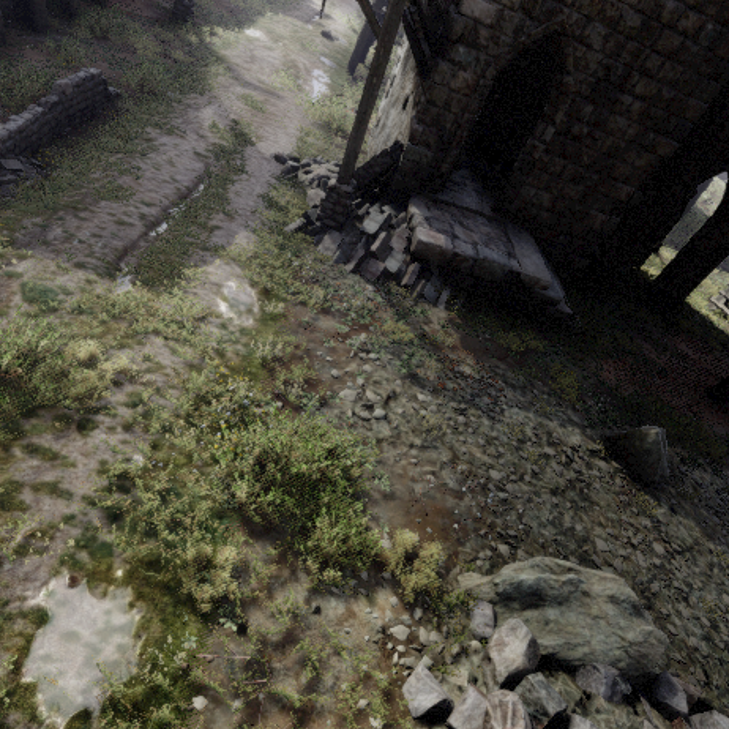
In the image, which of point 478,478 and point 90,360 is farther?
point 478,478

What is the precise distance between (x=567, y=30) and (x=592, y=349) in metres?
6.65

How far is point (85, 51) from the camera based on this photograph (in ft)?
47.6

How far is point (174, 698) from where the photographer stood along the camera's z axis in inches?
160

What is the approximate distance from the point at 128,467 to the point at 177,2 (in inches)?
849

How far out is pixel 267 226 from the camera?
11.0 m

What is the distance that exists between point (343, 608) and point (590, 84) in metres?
11.7

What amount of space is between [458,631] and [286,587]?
78.0 inches

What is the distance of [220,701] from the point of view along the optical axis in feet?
13.7

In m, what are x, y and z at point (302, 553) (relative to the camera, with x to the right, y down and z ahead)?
(-0.69, 2.12, 5.52)

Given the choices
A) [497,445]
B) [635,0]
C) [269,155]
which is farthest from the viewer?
[269,155]

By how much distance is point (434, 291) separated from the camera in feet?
37.0

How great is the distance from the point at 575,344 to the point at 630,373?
1.58 metres

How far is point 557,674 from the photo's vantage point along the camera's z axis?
514 cm

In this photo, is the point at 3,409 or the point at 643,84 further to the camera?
the point at 643,84

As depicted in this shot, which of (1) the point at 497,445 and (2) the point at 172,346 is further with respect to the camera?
(1) the point at 497,445

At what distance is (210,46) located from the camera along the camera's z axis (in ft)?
66.1

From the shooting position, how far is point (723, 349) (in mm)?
16243

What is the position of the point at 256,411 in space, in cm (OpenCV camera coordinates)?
(-146, 65, 685)

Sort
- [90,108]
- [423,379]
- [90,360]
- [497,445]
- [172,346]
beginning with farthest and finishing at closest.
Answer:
1. [90,108]
2. [423,379]
3. [497,445]
4. [172,346]
5. [90,360]

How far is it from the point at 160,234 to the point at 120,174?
2.18m

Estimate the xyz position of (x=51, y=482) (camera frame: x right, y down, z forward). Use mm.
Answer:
(-3165, 1208, 5115)

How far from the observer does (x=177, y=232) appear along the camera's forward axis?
9.62m
